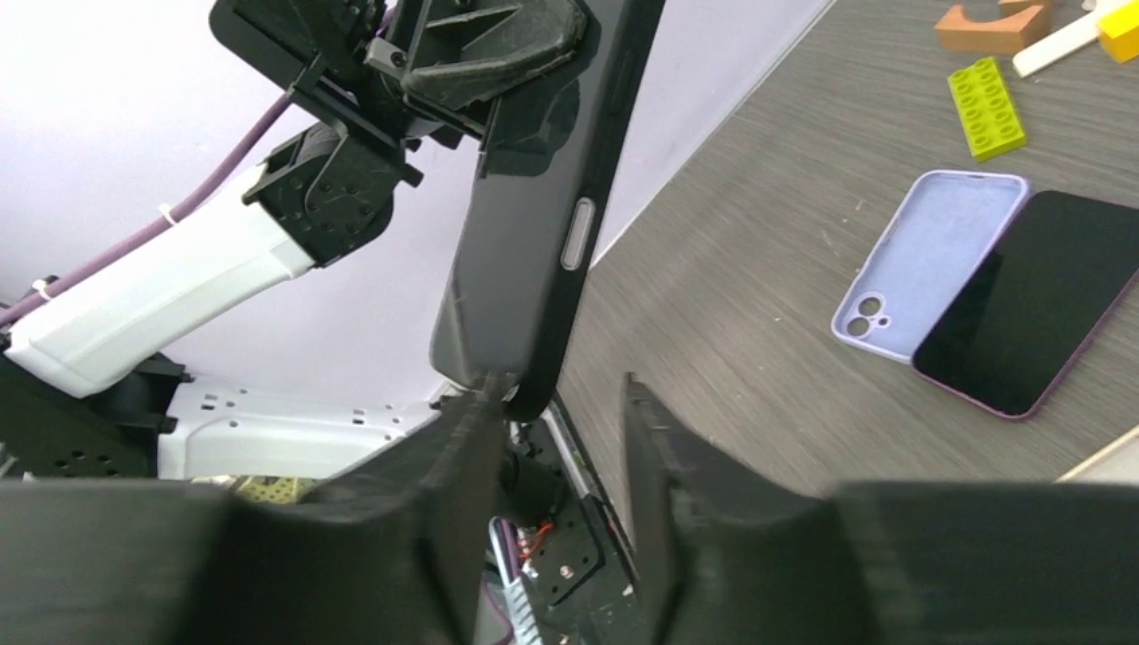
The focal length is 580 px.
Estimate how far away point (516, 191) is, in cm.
17.7
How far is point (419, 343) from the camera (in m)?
0.802
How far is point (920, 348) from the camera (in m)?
0.381
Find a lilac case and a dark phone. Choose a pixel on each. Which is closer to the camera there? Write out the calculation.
Lilac case: pixel (927, 255), depth ~ 42.1 cm
Dark phone: pixel (1028, 303), depth ~ 35.1 cm
Compare the depths: 35.1 < 42.1
Answer: dark phone
